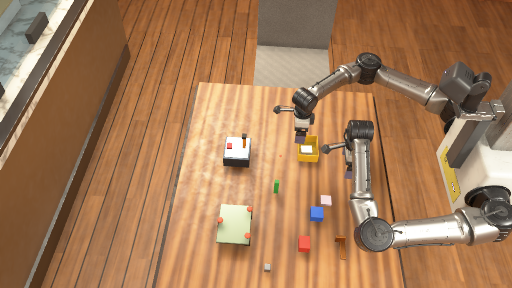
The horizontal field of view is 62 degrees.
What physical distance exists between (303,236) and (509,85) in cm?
82.4

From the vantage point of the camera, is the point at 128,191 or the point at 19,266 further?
the point at 128,191

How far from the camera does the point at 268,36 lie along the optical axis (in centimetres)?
256.8

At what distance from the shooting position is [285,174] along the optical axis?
69.80 inches

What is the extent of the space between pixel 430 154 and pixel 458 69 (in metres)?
1.772

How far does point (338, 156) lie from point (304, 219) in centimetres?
35.6

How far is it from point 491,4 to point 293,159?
3.316 metres

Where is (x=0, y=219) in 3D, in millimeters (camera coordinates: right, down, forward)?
(-1100, 325, 1829)

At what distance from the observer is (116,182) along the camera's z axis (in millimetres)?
2604

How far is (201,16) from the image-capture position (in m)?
3.744

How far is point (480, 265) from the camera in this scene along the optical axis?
91.84 inches

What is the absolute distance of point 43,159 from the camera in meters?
2.158

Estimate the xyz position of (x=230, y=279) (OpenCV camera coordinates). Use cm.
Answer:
(-8.9, 47.2, 147.9)

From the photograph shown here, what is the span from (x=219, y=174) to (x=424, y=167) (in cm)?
159.0

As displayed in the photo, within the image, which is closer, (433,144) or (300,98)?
(300,98)

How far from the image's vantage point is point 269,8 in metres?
2.420

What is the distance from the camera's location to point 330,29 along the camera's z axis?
250.4 cm

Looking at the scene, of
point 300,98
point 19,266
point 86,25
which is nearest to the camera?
point 300,98

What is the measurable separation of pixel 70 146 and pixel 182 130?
28.62 inches

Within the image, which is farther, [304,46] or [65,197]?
[304,46]

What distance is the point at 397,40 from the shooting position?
3612 mm

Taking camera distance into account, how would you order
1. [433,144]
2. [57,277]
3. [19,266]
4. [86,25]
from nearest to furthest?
[19,266] < [57,277] < [86,25] < [433,144]

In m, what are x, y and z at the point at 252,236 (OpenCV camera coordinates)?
(-0.013, 0.345, 1.587)
